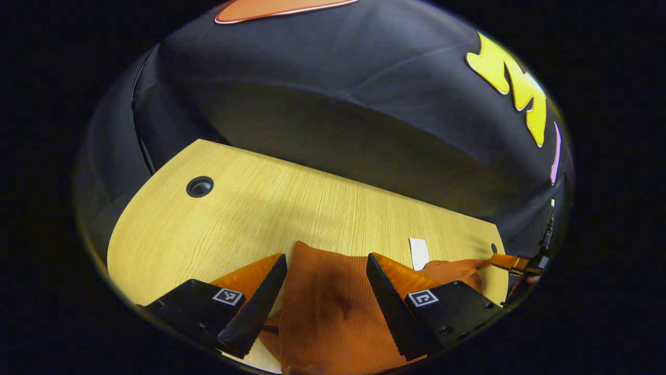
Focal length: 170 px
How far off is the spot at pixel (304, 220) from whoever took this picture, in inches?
The spot at pixel (304, 220) sits about 9.6 in away.
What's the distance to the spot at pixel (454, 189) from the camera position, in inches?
11.5 in or so.
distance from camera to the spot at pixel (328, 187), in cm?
30.1 cm from the camera.
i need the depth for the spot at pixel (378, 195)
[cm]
33.1 cm or so.
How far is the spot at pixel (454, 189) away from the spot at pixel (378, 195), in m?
It's about 0.178 m.
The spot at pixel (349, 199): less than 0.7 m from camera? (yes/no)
Yes.
